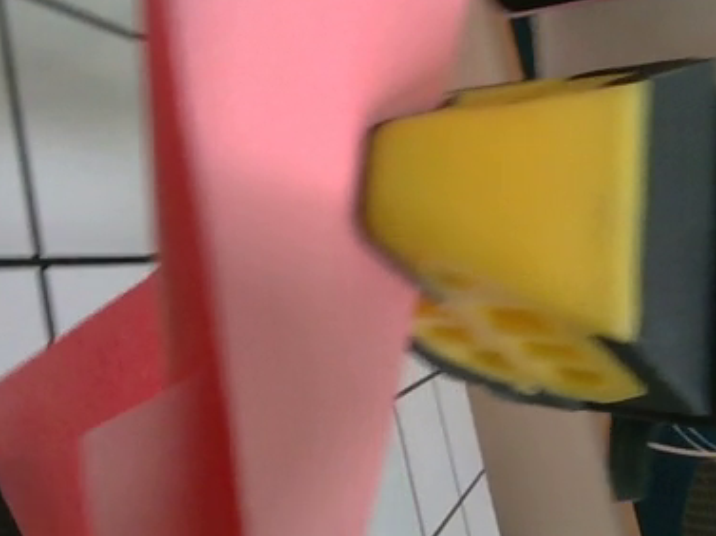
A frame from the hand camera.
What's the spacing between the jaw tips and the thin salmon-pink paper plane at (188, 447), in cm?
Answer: 2.8 cm
